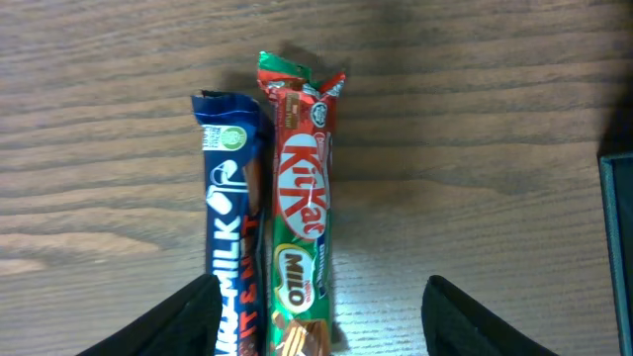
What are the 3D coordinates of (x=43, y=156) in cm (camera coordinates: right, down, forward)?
(-13.8, -1.1, 15.9)

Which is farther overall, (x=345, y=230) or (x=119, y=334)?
(x=345, y=230)

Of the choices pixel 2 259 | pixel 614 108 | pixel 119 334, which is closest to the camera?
pixel 119 334

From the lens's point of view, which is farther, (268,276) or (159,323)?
(268,276)

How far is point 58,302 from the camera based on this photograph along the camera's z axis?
0.521 ft

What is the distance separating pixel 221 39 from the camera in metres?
0.152

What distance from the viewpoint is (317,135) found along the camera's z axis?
123mm

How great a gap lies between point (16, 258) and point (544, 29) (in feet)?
0.905

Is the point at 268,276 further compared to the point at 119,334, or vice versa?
the point at 268,276

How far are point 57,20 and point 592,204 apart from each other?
0.880 feet

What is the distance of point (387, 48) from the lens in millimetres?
147

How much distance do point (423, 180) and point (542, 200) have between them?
53 millimetres

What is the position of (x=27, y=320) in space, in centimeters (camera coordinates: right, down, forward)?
(-14.7, 7.2, 16.0)

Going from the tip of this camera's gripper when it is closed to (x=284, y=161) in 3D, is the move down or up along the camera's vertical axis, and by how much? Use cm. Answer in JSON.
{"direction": "up", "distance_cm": 4.0}

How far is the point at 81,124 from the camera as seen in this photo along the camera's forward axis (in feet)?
0.517

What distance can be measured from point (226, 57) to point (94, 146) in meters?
0.079

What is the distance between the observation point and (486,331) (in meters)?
0.062

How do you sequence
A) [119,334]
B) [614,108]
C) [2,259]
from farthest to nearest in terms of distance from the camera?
[2,259]
[614,108]
[119,334]

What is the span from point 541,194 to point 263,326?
0.444 feet

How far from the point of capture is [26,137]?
0.160 m

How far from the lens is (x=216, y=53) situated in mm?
153

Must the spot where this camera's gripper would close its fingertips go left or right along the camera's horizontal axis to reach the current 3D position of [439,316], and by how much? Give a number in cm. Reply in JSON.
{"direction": "right", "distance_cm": 3.2}

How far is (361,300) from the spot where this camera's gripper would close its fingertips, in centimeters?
6.1

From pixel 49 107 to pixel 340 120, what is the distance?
14.5 centimetres

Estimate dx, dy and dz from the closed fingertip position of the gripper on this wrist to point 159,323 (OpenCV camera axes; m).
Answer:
(-0.031, -0.004, -0.031)

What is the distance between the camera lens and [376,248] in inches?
5.80

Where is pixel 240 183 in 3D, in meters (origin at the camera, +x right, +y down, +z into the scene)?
(-0.029, 0.002, 0.122)
